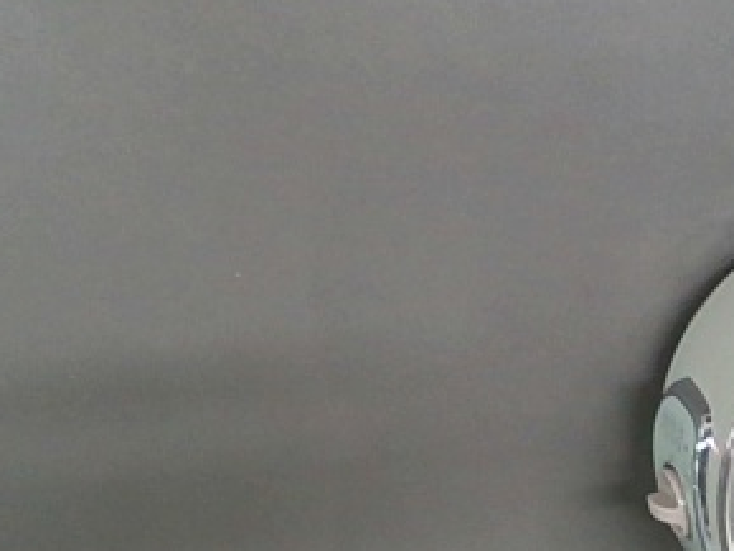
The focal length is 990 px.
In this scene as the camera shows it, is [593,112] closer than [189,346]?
Yes

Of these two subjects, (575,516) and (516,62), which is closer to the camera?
(516,62)

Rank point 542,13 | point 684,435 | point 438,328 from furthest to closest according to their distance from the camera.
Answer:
point 438,328 > point 542,13 > point 684,435

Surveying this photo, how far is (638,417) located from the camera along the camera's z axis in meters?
0.607

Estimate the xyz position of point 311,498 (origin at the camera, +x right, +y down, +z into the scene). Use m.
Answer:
(-0.035, 0.143, 0.628)

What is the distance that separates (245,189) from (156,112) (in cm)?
6.7

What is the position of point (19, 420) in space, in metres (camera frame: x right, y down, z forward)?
(-0.218, 0.091, 0.626)

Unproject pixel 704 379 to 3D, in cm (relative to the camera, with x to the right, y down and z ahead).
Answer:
(18.1, 5.6, 51.8)

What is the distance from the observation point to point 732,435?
479mm

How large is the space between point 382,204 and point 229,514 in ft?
0.733

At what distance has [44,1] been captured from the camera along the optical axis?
571 millimetres

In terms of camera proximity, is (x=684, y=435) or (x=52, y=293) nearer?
(x=684, y=435)

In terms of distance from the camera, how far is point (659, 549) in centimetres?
62.5

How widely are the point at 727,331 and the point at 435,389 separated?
0.589 ft

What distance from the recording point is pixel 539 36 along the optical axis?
562 millimetres

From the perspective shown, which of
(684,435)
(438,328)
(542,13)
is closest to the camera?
(684,435)

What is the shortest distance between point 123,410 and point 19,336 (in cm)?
7.8

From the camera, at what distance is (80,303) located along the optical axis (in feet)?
1.994

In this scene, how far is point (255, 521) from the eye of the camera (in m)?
0.633

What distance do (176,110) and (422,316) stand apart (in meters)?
0.190

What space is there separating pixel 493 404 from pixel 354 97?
0.676ft

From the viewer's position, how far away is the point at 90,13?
0.572 meters

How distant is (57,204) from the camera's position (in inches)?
23.45
